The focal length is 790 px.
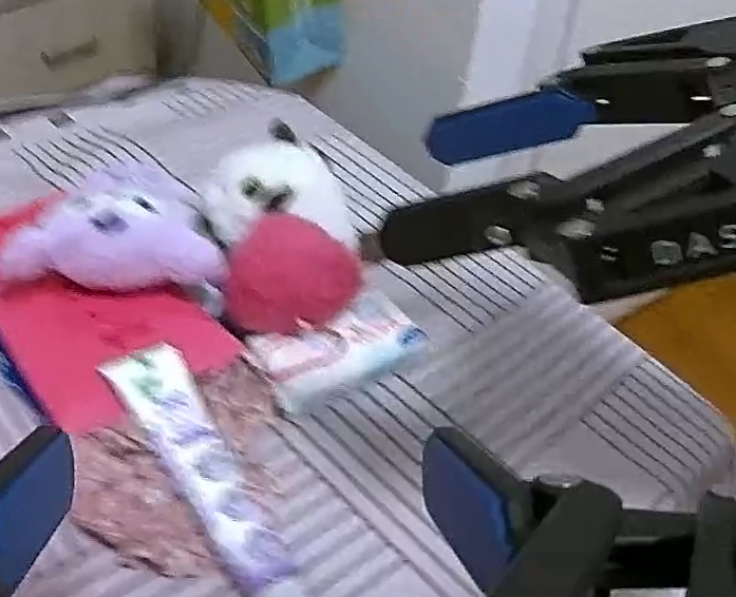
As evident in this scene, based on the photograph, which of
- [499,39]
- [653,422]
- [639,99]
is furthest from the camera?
[499,39]

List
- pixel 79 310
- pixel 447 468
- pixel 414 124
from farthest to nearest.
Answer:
pixel 414 124, pixel 79 310, pixel 447 468

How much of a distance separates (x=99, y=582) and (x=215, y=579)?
0.149ft

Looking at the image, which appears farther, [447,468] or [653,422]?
[653,422]

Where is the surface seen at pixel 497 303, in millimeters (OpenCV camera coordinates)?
(74, 3, 447)

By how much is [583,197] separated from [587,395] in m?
0.24

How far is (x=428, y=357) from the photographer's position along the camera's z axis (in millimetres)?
405

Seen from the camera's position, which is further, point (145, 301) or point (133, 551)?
point (145, 301)

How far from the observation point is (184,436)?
300 mm

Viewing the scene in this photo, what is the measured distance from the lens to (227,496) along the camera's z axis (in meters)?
0.29

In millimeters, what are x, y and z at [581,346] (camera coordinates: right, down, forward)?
(120, 27, 431)

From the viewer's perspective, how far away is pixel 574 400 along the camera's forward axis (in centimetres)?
39.7

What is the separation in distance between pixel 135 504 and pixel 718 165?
22.9 cm

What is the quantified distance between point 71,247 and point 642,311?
142.9 cm

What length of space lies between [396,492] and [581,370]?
0.14 metres

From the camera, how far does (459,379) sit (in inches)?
15.64

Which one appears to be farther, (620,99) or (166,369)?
(166,369)

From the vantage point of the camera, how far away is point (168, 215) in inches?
14.17

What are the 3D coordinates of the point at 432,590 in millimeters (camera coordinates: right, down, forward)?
(29, 117, 303)

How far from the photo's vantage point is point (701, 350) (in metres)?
1.52

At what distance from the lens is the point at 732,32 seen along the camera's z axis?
23.6 centimetres

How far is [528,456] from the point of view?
1.199ft

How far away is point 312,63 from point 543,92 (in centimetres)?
73.3
